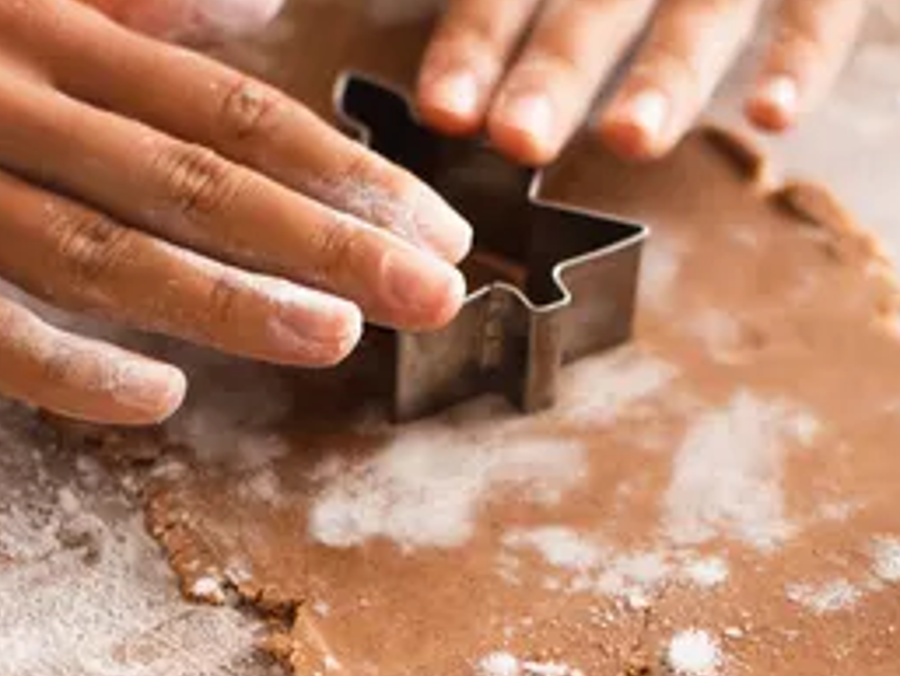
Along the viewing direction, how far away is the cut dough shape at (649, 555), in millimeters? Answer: 591 mm
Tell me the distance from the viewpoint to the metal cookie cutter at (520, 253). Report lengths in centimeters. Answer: 64.1 cm
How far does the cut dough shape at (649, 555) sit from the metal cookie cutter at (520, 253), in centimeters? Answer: 7.9 cm
